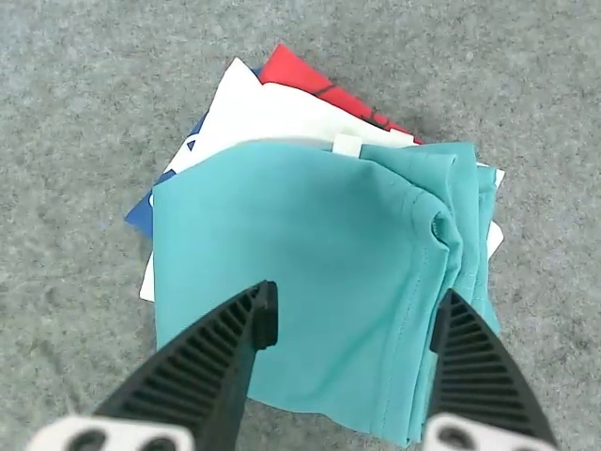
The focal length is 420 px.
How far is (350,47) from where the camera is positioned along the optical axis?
0.319m

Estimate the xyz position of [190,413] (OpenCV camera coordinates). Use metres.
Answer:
(-0.023, 0.037, 0.083)

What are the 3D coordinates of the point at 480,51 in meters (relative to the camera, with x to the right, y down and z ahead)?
(0.132, -0.135, 0.329)

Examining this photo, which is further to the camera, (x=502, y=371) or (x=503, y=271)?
(x=503, y=271)

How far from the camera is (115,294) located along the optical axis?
0.264 meters

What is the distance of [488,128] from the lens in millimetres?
315

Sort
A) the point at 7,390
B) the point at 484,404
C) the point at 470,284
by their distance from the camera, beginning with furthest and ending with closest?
the point at 7,390 → the point at 470,284 → the point at 484,404

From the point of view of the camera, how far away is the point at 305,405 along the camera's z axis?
22.2 centimetres

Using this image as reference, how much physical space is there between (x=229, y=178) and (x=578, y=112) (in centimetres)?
28.1

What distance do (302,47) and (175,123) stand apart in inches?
4.33

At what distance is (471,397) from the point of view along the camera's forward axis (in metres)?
0.085

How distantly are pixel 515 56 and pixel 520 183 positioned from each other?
0.339 feet

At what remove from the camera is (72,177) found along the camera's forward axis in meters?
0.277

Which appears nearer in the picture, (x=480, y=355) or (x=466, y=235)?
(x=480, y=355)

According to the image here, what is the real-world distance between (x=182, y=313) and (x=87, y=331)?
0.260 ft

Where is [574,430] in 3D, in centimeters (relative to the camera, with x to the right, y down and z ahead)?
(17.2, 13.3, 27.4)

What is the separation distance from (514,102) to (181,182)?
25.6cm

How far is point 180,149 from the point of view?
0.870ft

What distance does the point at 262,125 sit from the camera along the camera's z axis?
21.8cm

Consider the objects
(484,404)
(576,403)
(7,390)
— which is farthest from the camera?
(576,403)

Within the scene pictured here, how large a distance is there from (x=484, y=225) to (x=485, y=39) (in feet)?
0.655

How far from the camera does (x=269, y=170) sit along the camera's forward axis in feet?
0.673

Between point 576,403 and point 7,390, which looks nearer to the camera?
point 7,390
